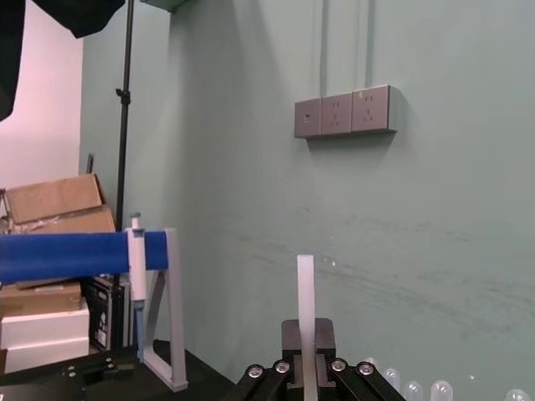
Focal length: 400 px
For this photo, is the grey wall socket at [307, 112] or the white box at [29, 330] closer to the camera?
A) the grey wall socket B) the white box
A
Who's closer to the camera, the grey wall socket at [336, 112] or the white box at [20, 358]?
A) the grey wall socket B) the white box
A
